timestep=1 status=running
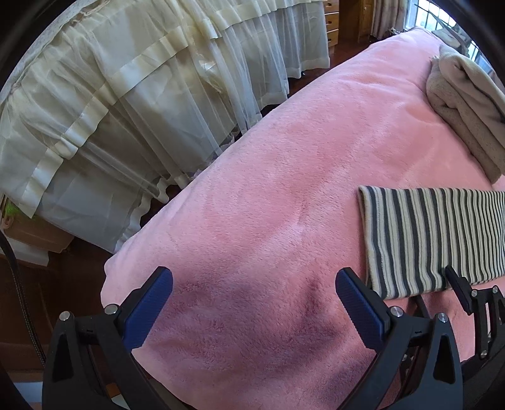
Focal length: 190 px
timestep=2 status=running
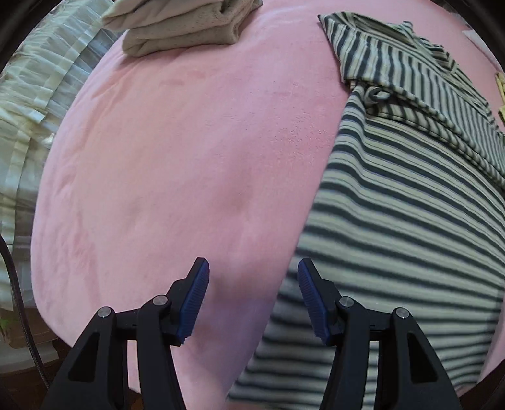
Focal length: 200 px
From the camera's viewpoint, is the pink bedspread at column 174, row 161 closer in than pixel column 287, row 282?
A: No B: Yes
A
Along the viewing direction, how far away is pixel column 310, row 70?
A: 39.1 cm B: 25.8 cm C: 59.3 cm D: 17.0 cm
D
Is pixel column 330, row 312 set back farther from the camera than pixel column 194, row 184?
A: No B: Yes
A
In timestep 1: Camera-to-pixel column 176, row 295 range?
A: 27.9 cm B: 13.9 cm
B
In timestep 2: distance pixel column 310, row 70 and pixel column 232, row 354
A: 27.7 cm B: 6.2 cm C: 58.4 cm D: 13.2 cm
A
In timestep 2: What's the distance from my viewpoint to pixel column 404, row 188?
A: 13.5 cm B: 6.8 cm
A
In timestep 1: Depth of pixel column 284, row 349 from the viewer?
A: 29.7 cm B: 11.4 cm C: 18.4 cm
B
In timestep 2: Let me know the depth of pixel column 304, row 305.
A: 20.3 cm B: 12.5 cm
B
